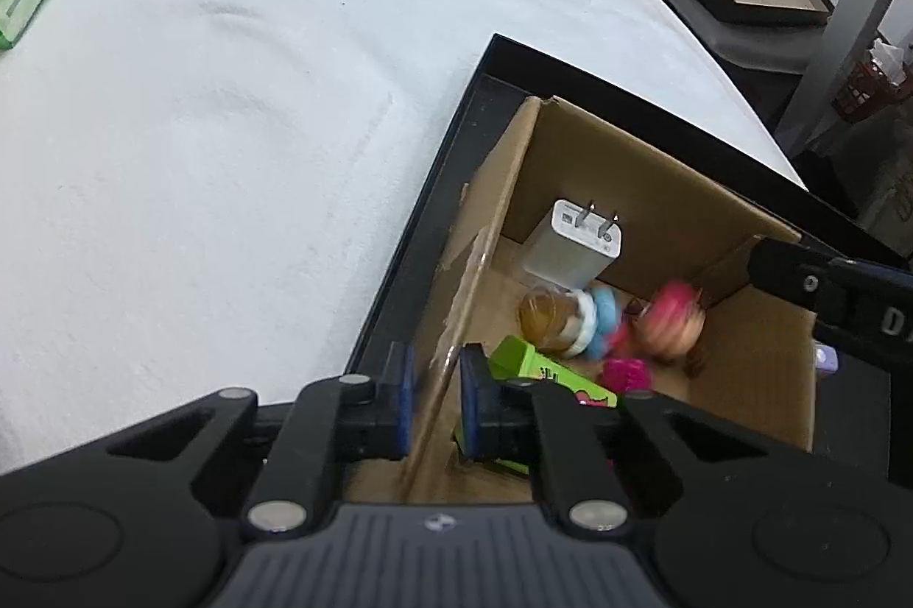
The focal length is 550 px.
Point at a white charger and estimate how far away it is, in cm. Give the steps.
Position in the image: (573, 244)
Edges: (553, 283), (593, 207)
Span in the image = sqrt((593 - 553)^2 + (283 - 207)^2) = 86 px
Real span ≈ 4.1 cm
Depth = focal length * real span / span in the image = 550 * 4.1 / 86 = 26.2 cm
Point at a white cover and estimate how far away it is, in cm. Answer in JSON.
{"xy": [163, 201], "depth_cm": 25.5}
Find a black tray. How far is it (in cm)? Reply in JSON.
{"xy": [867, 414], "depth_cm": 30.0}
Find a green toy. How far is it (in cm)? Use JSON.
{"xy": [515, 360], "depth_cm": 20.4}
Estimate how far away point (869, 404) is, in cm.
30.4
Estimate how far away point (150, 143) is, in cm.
27.1
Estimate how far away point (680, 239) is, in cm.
24.7
